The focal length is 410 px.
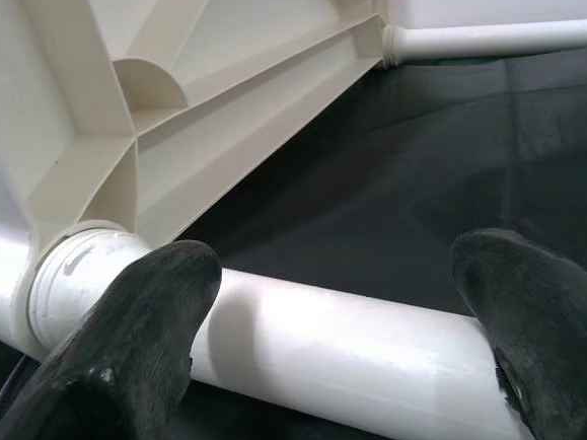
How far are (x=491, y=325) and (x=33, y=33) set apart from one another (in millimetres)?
144

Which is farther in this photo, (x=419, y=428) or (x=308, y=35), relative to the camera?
(x=308, y=35)

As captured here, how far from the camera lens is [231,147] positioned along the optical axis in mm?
225

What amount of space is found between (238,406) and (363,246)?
0.262 ft

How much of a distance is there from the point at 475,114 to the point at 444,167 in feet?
0.30

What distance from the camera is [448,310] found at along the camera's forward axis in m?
0.13

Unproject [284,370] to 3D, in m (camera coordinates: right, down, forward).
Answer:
(-0.002, 0.037, 0.102)

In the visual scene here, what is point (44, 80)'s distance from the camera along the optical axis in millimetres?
126

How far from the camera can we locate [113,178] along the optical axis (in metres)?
0.13

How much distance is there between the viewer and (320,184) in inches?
9.10

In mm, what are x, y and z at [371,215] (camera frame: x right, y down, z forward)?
(36, -2, 191)

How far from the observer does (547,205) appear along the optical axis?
0.579ft

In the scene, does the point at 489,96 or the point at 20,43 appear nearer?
the point at 20,43

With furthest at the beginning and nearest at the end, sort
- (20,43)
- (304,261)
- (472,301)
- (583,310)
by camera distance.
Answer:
(304,261) → (20,43) → (472,301) → (583,310)

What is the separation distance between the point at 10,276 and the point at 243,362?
2.50 inches

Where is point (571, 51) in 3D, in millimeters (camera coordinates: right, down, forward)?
(263, -160, 379)

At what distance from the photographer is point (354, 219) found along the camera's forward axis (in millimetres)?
190

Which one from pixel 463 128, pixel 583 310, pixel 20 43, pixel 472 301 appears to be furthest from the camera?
pixel 463 128

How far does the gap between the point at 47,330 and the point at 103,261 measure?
0.072ft

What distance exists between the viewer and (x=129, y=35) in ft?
0.50

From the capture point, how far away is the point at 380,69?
43.2 cm

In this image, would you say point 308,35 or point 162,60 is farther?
point 308,35

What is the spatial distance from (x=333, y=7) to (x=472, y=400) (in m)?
0.31
